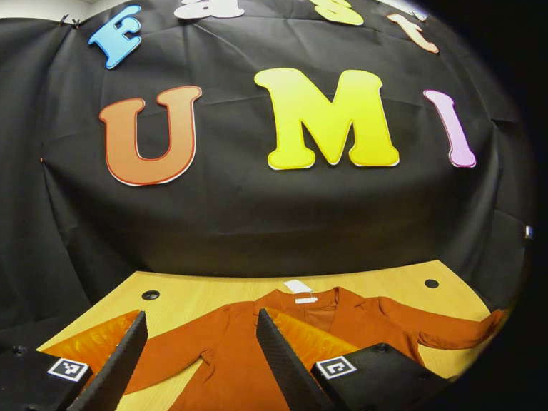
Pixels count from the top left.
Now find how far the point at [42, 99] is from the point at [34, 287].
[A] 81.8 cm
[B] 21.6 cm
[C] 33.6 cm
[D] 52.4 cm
[A] 81.8 cm
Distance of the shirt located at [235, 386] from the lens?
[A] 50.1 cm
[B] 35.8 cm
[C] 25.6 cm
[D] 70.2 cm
[C] 25.6 cm
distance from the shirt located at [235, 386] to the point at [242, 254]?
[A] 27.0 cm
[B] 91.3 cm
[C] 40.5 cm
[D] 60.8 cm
[C] 40.5 cm
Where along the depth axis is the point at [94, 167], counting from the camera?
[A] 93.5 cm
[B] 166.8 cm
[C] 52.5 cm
[C] 52.5 cm
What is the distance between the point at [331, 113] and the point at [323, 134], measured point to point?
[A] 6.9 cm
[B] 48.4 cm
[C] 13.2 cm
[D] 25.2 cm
[A] 6.9 cm
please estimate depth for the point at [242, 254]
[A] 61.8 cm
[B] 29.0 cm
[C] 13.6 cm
[A] 61.8 cm
